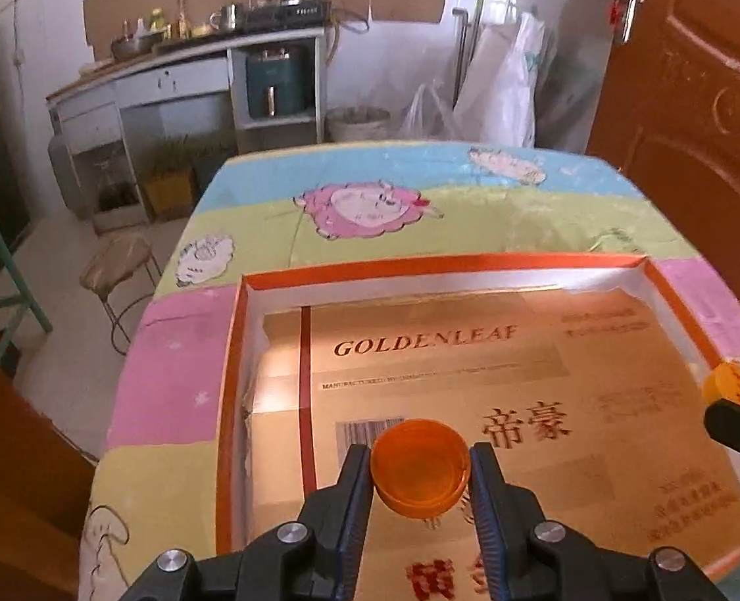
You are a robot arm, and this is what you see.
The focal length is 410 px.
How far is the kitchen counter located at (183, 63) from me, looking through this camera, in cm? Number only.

118.4

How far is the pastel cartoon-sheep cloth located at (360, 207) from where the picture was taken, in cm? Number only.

37.0

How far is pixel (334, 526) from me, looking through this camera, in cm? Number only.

7.3

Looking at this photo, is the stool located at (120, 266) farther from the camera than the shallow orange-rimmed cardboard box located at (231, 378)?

Yep

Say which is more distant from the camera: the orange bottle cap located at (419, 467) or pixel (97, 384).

pixel (97, 384)

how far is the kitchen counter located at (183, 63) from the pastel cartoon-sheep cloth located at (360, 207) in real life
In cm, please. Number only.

133.3

